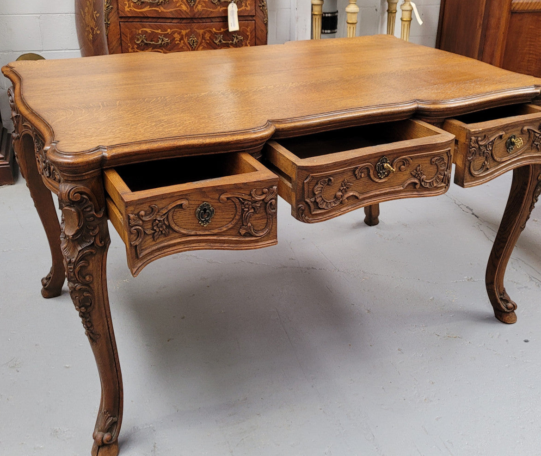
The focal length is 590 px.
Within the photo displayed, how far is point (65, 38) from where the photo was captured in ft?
9.72

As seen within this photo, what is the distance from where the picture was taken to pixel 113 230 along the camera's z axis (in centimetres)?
228

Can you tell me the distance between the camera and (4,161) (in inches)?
102

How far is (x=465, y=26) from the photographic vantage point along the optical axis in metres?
3.30

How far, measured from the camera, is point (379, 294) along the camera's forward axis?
1819 millimetres

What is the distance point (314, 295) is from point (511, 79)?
0.82 m

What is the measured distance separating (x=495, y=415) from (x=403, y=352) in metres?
0.29

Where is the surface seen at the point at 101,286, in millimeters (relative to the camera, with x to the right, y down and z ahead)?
(-331, 116, 1155)

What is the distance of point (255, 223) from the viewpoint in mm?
1102

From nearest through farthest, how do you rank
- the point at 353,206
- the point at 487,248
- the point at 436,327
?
the point at 353,206, the point at 436,327, the point at 487,248

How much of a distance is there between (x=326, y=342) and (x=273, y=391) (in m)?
0.24

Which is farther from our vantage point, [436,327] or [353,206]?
[436,327]

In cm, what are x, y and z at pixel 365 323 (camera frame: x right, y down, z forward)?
(27, 28, 169)

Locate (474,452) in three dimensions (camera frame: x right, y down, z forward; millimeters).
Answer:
(440, 483, 1262)

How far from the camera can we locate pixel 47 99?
1350 millimetres

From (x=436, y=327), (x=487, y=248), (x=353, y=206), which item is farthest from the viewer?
(x=487, y=248)

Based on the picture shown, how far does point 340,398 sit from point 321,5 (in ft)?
7.15

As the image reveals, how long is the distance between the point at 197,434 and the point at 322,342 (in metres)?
0.45

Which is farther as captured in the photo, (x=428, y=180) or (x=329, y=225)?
(x=329, y=225)

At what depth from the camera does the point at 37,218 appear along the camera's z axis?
2299 mm

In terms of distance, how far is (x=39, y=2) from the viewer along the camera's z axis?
113 inches

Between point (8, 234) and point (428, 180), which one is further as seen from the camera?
point (8, 234)

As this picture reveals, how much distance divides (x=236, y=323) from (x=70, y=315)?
1.60 feet
